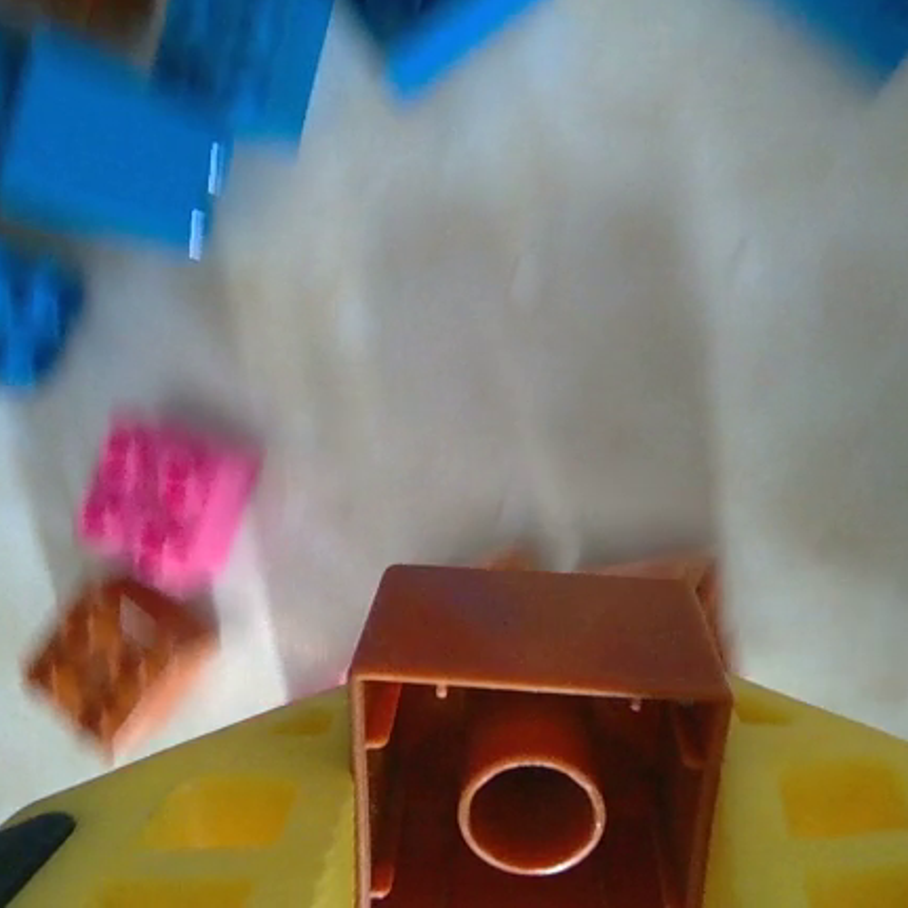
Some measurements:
Side to side, the width of the orange-brown lego @ (127,649) is about 0.034 m.
The orange-brown lego @ (127,649) is at a depth of 0.194 m.
